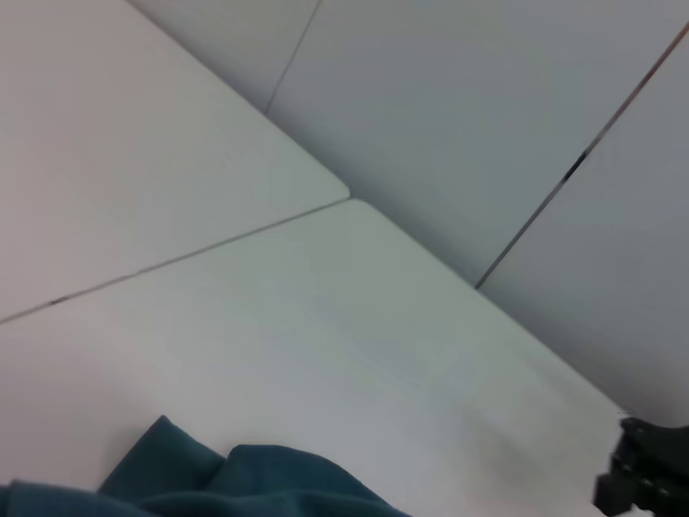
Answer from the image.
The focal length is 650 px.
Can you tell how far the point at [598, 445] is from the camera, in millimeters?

680

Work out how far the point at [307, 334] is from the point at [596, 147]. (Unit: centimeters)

40.2

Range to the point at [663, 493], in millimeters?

448

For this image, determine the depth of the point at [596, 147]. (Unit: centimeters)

74.0

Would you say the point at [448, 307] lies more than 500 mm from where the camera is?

Yes.

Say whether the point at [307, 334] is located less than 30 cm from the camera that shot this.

No.

